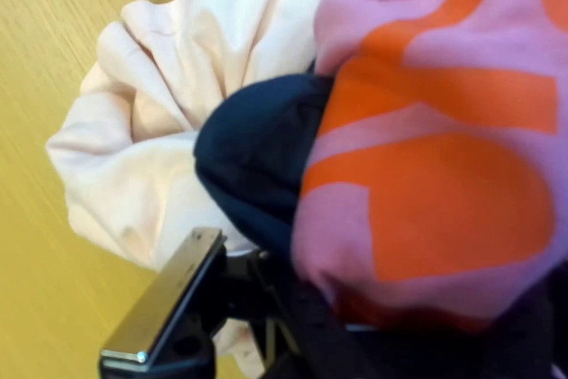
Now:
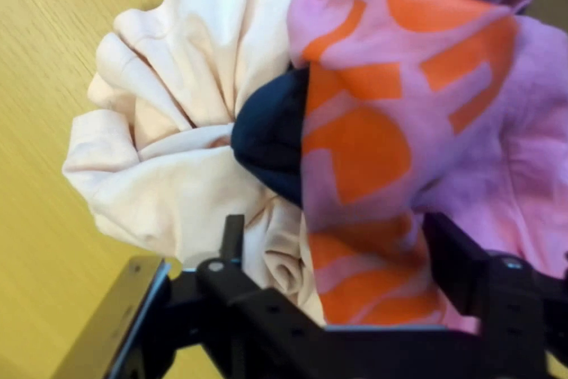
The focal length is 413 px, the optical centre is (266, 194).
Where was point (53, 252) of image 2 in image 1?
[14, 247]
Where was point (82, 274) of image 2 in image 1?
[43, 275]
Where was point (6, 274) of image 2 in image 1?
out of view
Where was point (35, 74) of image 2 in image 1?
[17, 52]
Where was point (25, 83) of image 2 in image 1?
[3, 61]
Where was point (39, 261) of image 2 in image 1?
out of view
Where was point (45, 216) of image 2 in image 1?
[10, 207]
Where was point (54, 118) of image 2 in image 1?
[33, 103]
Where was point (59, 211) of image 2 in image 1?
[25, 205]
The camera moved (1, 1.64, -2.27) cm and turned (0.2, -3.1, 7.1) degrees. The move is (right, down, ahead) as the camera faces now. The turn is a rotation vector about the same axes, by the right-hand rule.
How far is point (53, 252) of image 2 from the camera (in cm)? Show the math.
Same point in image 1: (14, 247)
Lens distortion: small
With the camera's turn undone = (14, 247) rotated by (-0.2, 3.1, -7.1) degrees = (52, 275)
Parallax in y = 275 − 252 = 23 px
Pixels from centre = 275 − 194 = 81 px
Depth = (focal length × move down − pixels from centre × move ahead) ÷ parallax = (413 × 1.64 − 81 × (-2.27)) ÷ 23 = (677.32 − (-183.87)) ÷ 23 = 861.19 ÷ 23 = 37.4 cm
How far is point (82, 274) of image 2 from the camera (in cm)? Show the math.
Same point in image 1: (43, 275)
Lens distortion: small
With the camera's turn undone = (43, 275) rotated by (-0.2, 3.1, -7.1) degrees = (82, 299)
Parallax in y = 299 − 274 = 25 px
Pixels from centre = 299 − 194 = 105 px
Depth = (focal length × move down − pixels from centre × move ahead) ÷ parallax = (413 × 1.64 − 105 × (-2.27)) ÷ 25 = (677.32 − (-238.35)) ÷ 25 = 915.67 ÷ 25 = 36.6 cm
